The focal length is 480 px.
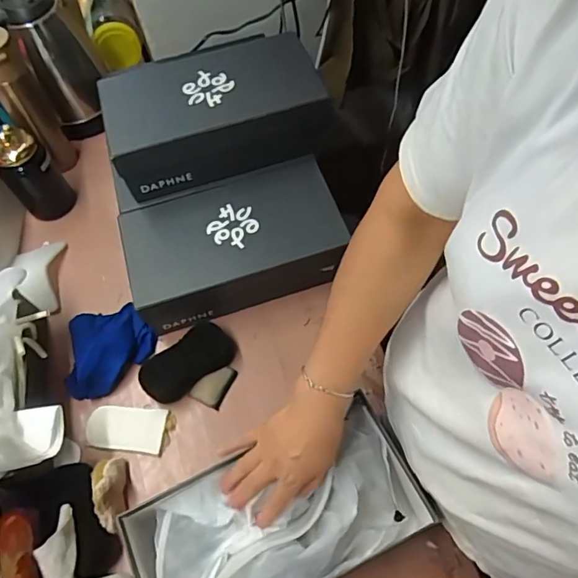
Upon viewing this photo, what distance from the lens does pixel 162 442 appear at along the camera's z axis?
62.4cm

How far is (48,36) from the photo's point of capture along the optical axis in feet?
2.528

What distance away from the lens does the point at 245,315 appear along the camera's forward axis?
2.310ft

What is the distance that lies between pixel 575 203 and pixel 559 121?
4.0 centimetres

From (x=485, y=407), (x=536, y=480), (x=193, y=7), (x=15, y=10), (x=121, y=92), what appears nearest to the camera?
(x=536, y=480)

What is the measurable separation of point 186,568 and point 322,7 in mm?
872

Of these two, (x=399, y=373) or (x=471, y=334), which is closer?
(x=471, y=334)

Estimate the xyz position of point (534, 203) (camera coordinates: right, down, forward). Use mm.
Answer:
(124, -43, 244)

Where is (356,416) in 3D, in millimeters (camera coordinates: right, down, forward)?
(76, 145, 550)

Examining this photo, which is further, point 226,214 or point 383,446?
point 226,214

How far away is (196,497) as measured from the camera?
1.739ft

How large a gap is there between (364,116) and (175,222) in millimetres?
515

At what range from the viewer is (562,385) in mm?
251

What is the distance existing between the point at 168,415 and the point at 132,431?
1.96 inches

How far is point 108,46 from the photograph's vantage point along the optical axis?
2.957ft

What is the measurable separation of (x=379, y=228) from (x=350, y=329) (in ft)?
0.312

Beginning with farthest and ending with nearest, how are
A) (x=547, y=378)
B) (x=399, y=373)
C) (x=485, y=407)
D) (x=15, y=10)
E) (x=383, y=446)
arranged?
(x=15, y=10), (x=383, y=446), (x=399, y=373), (x=485, y=407), (x=547, y=378)

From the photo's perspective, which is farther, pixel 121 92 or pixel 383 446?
pixel 121 92

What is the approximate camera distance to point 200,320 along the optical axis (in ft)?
2.279

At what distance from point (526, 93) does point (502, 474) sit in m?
0.242

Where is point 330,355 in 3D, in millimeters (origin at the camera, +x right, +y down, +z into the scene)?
(39, 62, 453)

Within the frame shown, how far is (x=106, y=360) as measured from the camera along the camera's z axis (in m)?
0.658

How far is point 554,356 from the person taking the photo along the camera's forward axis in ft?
0.825
